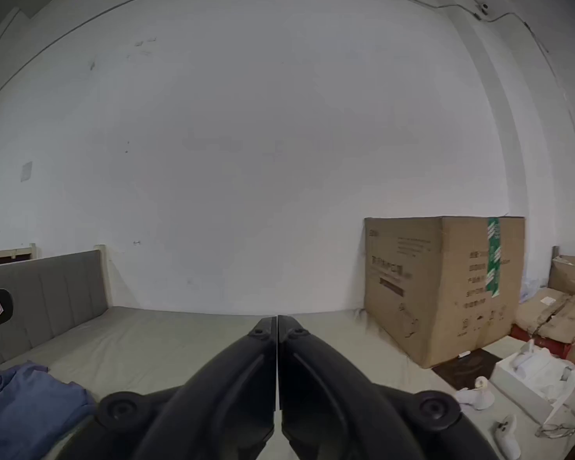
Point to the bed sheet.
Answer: (x=160, y=337)
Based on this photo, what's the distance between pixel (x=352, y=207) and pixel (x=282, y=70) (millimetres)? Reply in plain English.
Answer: The distance is about 899 millimetres.
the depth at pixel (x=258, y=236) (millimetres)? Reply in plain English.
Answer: Around 1107 millimetres.
